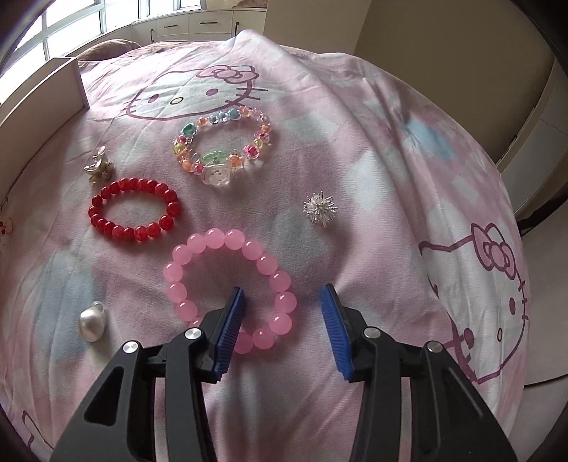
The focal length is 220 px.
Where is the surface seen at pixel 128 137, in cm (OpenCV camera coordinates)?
(-14.5, -9.2, 15.1)

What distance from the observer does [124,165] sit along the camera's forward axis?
0.139 meters

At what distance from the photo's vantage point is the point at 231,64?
0.214 m

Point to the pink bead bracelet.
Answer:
[213, 238]

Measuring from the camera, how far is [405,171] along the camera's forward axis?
163mm

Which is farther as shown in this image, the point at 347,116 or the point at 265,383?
the point at 347,116

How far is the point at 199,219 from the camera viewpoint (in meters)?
0.126

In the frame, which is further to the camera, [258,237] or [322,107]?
[322,107]

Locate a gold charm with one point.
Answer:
(98,169)

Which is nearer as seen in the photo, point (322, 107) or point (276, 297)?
point (276, 297)

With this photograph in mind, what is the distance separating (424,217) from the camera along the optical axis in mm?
146

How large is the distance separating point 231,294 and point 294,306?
0.032 m

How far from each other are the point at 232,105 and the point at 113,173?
0.122 meters

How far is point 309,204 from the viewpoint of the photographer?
0.133 meters

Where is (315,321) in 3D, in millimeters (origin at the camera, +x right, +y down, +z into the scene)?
(16, 44, 105)

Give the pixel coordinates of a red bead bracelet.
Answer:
(135, 227)

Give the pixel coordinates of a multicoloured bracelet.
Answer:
(220, 142)

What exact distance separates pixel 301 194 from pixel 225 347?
100 millimetres

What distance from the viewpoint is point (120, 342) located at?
87mm

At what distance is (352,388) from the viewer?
8.9 centimetres

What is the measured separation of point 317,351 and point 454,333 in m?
0.086
